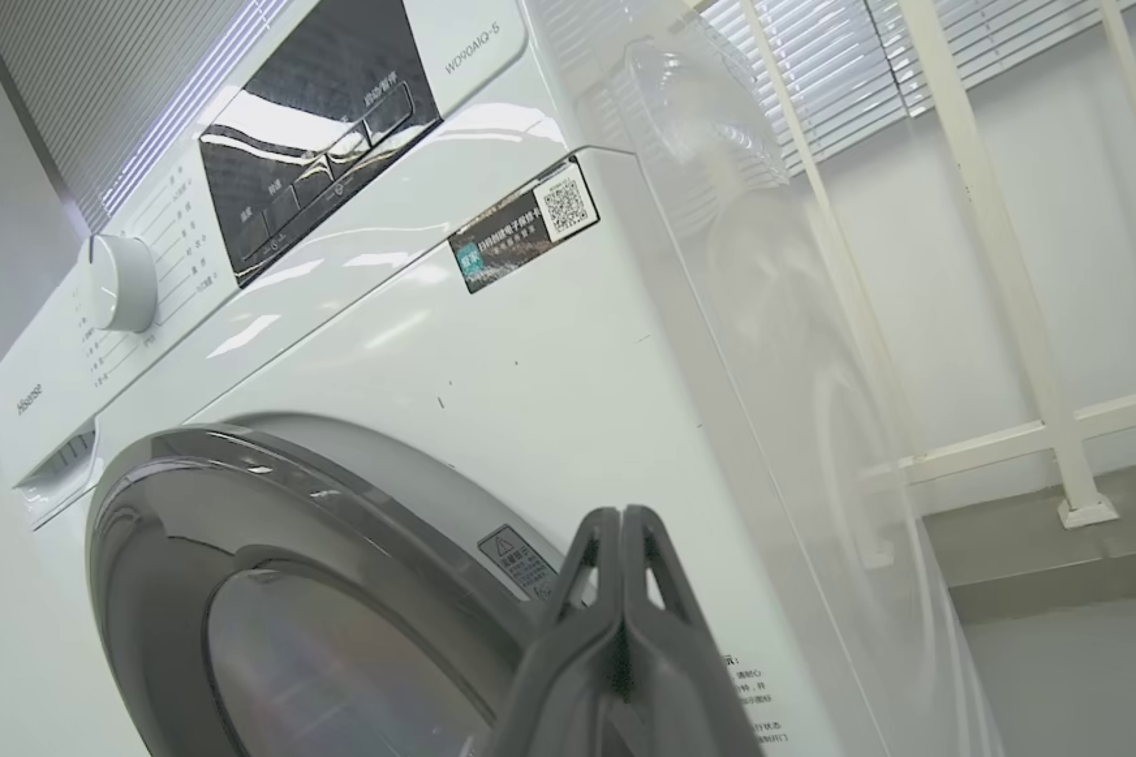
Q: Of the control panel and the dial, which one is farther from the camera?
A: the dial
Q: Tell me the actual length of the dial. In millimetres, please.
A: around 52 millimeters
